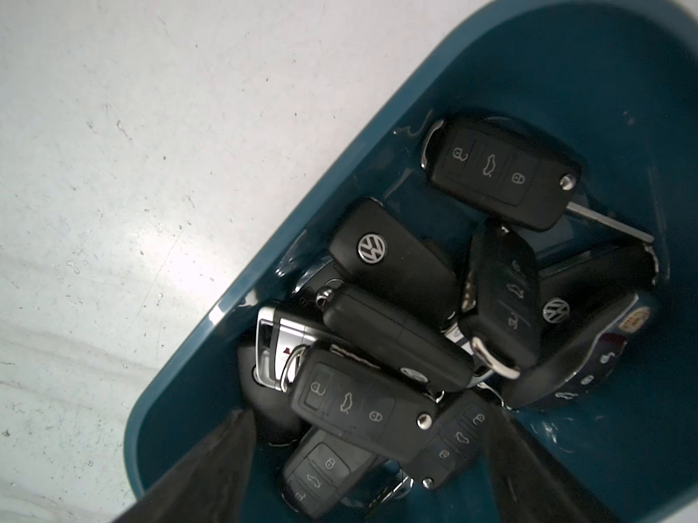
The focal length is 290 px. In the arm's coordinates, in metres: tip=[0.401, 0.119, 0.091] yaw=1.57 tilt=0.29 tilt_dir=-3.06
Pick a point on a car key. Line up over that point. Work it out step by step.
Car key: at (364, 404)
Spot straight below the gripper: (369, 382)
Offset right in the image ≈ -0.002 m
Offset up in the image ≈ -0.009 m
Image right, in the arm's axes = (cos(yaw), sin(yaw)) = (cos(1.57), sin(1.57)) = (0.001, 1.000)
Image up, in the arm's axes = (-sin(yaw), cos(yaw)) = (-1.000, 0.001)
Move = offset right × image right + offset up × image up = -0.002 × (0.001, 1.000) + (-0.009) × (-1.000, 0.001) = (0.009, -0.002) m
Target = tip + move = (0.401, 0.119) + (0.009, -0.002) = (0.410, 0.117) m
Distance to move = √(0.009² + (-0.002)²) = 0.009 m
Lined up already (within 0.02 m)? 0.009 < 0.02, so yes
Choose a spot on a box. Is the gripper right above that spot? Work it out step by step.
Box: at (684, 136)
Spot straight below the gripper: (369, 382)
Offset right in the image ≈ 0.100 m
Offset up in the image ≈ 0.088 m
Image right, in the arm's axes = (cos(yaw), sin(yaw)) = (cos(1.57), sin(1.57)) = (0.001, 1.000)
Image up, in the arm's axes = (-sin(yaw), cos(yaw)) = (-1.000, 0.001)
Move = offset right × image right + offset up × image up = 0.100 × (0.001, 1.000) + 0.088 × (-1.000, 0.001) = (-0.088, 0.100) m
Target = tip + move = (0.401, 0.119) + (-0.088, 0.100) = (0.313, 0.219) m
Distance to move = √((-0.088)² + 0.100²) = 0.133 m
Lined up (within 0.02 m)? 0.133 ≥ 0.02, so no
